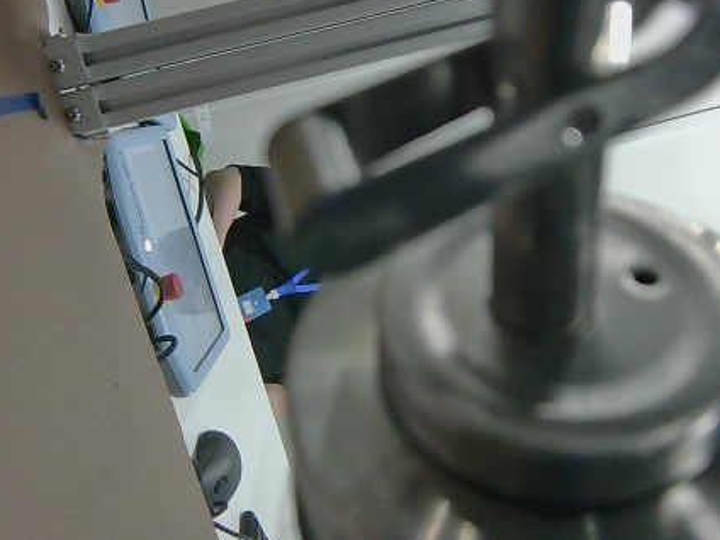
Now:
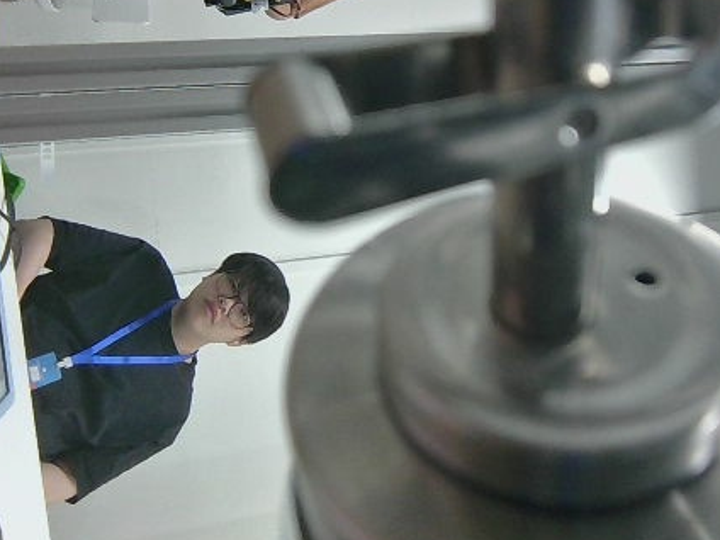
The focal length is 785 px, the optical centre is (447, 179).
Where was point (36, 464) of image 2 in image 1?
[261, 386]
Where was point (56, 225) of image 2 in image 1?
[242, 171]
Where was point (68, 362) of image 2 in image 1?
[275, 294]
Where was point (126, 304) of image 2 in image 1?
hidden
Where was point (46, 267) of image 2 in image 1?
[241, 210]
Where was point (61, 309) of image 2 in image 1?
[261, 247]
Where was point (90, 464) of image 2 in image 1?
hidden
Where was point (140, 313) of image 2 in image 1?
hidden
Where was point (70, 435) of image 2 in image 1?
[288, 358]
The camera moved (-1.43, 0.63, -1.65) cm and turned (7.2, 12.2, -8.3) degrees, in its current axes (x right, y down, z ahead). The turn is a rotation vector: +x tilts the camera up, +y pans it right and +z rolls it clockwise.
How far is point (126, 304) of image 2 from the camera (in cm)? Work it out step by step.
In image 1: hidden, so can't triangulate
Depth by eye ≈ 170.8 cm
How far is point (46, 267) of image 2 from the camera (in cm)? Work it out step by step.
In image 1: (241, 210)
Lens distortion: small
Corrected for the turn = (241, 210) rotated by (-7.2, -12.2, 8.3) degrees = (35, 271)
Shift in x = 35 - 46 = -11 px
Pixels from centre = 35 - 447 = -412 px
Depth = (focal length × move right - pixels from centre × move ahead) / shift = (785 × (-1.43) - (-412) × (-1.65)) / (-11) = (-1122.55 - 679.8) / (-11) = -1802.35 / (-11) = 163.8 cm
